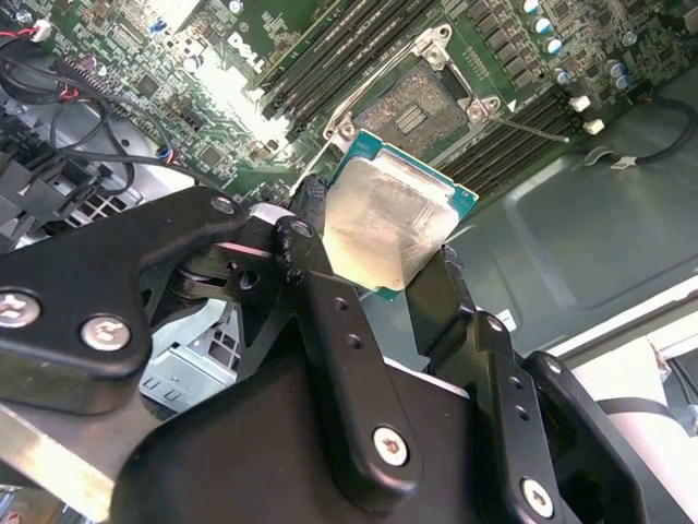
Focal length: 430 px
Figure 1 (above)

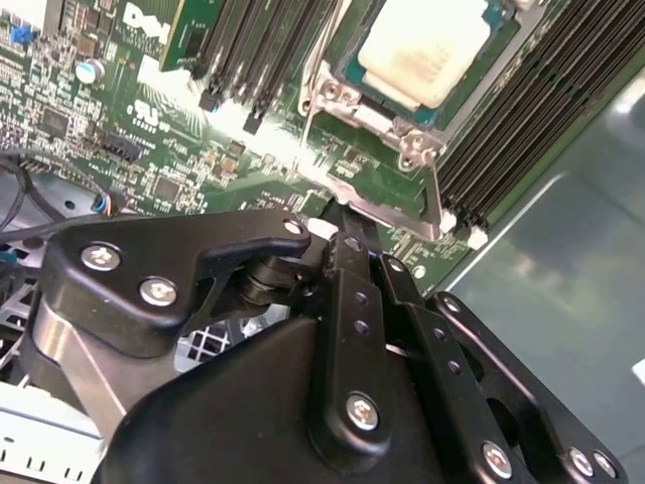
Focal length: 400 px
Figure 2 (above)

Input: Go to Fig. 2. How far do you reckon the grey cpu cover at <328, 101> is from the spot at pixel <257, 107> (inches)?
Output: Roughly 1.2 inches in a straight line.
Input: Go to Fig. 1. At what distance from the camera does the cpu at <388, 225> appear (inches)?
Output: That's 5.6 inches.
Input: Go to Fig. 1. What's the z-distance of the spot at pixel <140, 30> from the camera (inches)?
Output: I'd say 10.2 inches.
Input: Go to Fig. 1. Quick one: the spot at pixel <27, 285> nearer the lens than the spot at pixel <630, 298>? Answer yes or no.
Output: yes
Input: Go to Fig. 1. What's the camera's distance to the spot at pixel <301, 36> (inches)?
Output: Roughly 10.2 inches from the viewpoint.
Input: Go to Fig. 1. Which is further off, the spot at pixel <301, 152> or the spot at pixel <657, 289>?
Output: The spot at pixel <301, 152> is the more distant one.
